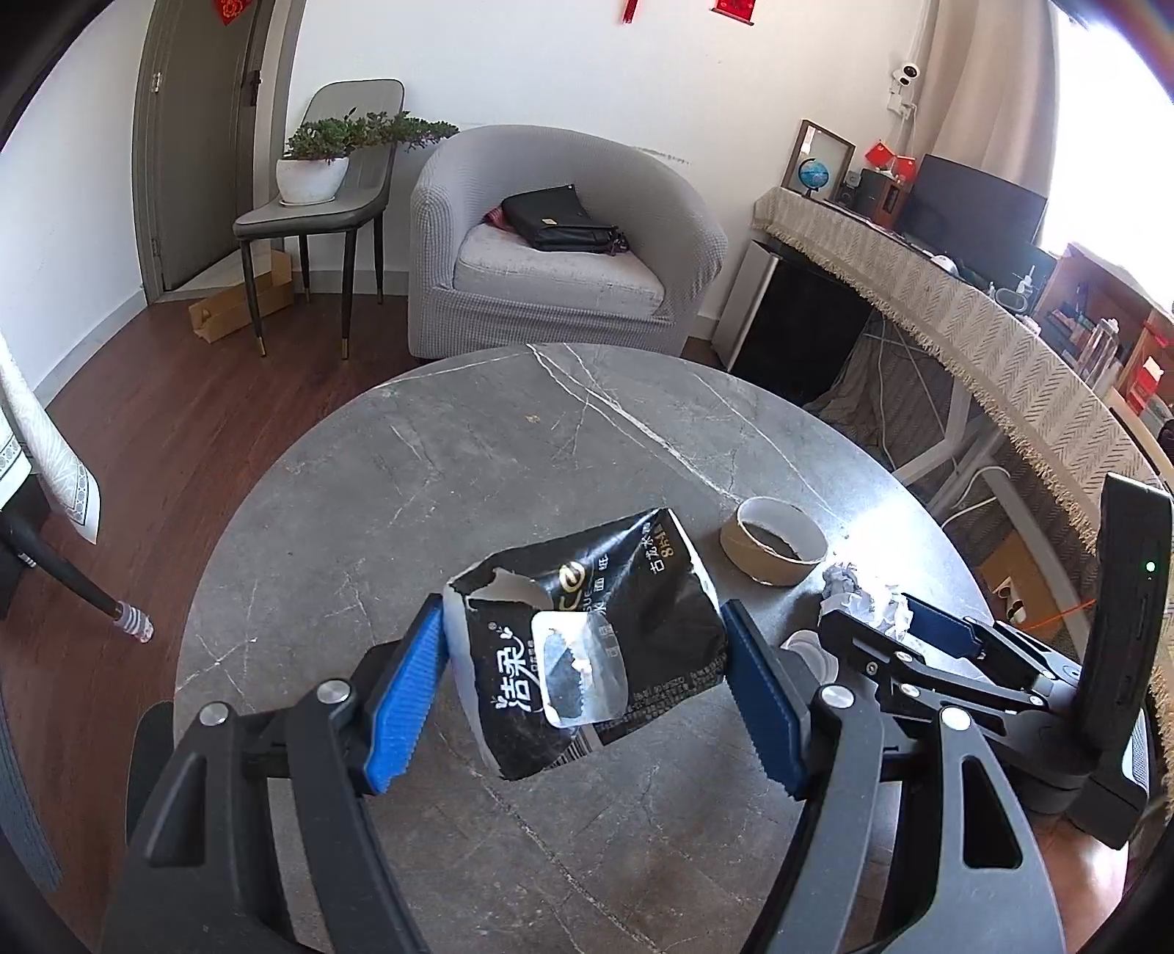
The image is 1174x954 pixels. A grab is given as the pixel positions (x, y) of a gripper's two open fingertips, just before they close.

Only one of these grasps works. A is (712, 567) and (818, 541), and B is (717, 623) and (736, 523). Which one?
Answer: A

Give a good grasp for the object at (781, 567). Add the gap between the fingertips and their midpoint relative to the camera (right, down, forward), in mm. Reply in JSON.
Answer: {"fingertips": [[697, 521], [828, 565]], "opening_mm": 83, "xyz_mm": [98, 31, 224]}

